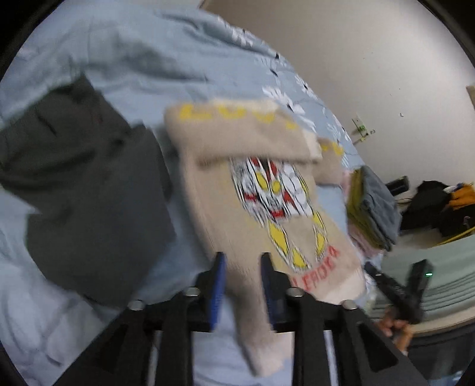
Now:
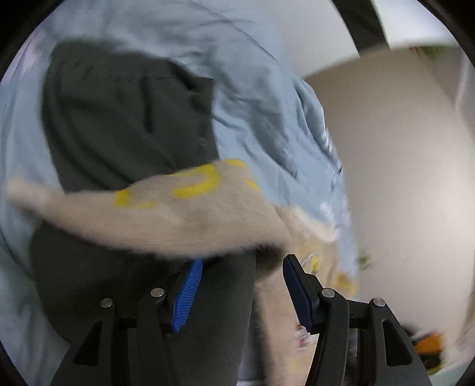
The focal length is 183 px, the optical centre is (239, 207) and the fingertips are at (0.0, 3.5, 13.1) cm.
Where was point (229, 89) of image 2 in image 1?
[99, 66]
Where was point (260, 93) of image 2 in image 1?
[123, 49]
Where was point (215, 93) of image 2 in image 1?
[88, 78]
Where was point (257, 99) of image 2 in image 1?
[125, 54]
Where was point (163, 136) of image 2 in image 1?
[64, 130]
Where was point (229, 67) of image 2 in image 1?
[88, 55]
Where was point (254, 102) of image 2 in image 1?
[125, 57]
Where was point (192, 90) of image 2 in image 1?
[70, 92]
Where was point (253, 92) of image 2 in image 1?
[118, 52]
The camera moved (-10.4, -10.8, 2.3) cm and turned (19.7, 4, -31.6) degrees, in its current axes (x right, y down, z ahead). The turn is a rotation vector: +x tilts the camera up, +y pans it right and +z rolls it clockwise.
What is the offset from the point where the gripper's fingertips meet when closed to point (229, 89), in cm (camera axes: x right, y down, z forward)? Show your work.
In image 1: (99, 66)
Lens distortion: too large to triangulate
Depth by eye: about 24.9 cm
Right of the camera: about -1.8 cm
Down from the camera: about -18.9 cm
From the fingertips = (right, down, depth) - fingertips = (-1.8, -18.9, 24.9) - (0.0, 3.5, 13.1) = (-1.8, -22.4, 11.8) cm
Would the fingertips close on that exact spot? no
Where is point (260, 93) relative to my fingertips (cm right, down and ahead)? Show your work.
In image 1: (123, 49)
Lens distortion: too large to triangulate
Depth by eye: about 26.6 cm
Right of the camera: about 3.5 cm
Down from the camera: about -19.3 cm
From the fingertips = (right, down, depth) - fingertips = (3.5, -19.3, 26.6) - (0.0, 3.5, 13.1) = (3.5, -22.8, 13.5) cm
Would the fingertips close on that exact spot? no
